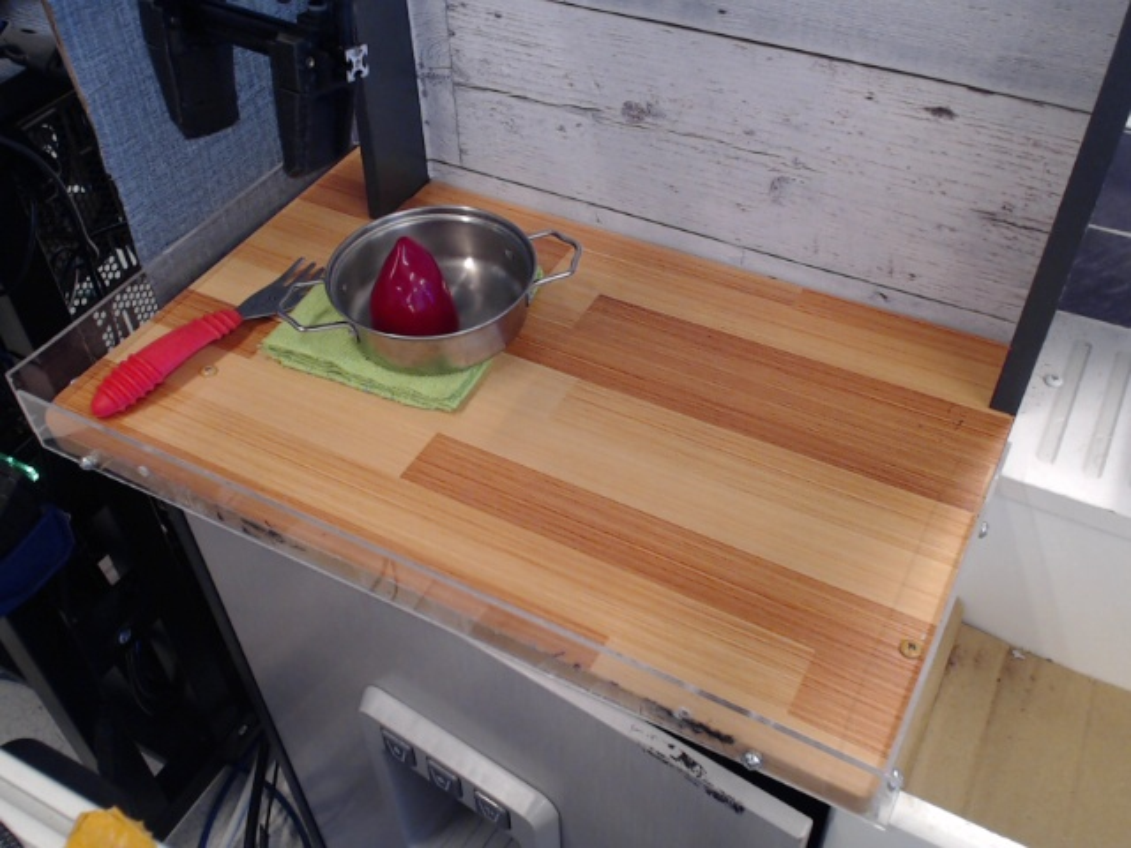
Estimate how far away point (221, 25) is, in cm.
37.6
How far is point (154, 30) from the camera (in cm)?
38.3
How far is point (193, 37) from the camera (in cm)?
39.2
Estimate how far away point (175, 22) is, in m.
0.381
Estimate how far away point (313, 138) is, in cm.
38.0
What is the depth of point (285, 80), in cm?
35.7
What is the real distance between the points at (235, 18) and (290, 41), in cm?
3.8
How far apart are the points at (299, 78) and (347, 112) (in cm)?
2.9
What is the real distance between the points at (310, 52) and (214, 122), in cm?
8.1
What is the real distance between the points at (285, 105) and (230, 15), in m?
0.043
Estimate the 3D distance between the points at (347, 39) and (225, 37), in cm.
5.5
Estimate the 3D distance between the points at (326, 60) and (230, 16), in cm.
4.6
